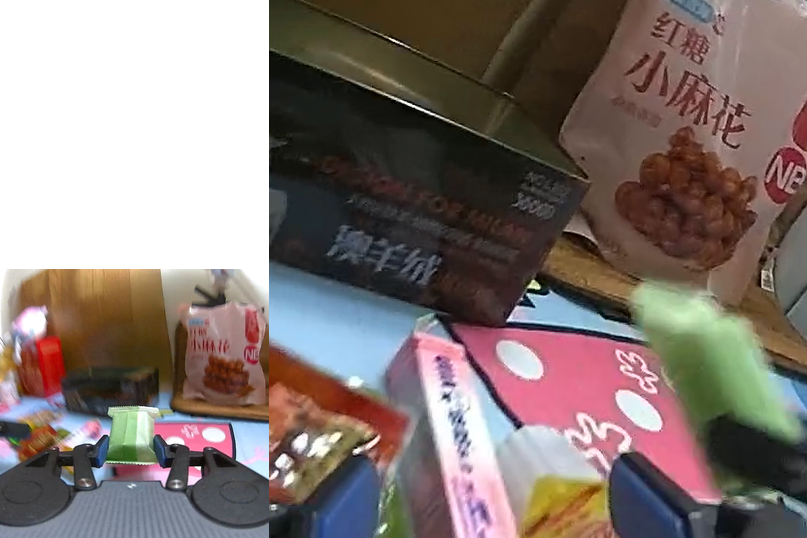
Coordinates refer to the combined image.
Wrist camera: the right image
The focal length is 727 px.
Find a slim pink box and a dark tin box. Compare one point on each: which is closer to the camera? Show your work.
Slim pink box: at (465, 489), depth ≈ 21.0 cm
Dark tin box: at (344, 178), depth ≈ 27.8 cm
Comparison: 21.0 < 27.8
Closer: slim pink box
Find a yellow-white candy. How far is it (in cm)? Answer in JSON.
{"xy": [562, 509], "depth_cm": 21.2}
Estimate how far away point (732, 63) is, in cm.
46.1
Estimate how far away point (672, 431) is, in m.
0.36
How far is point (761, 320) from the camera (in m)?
0.60
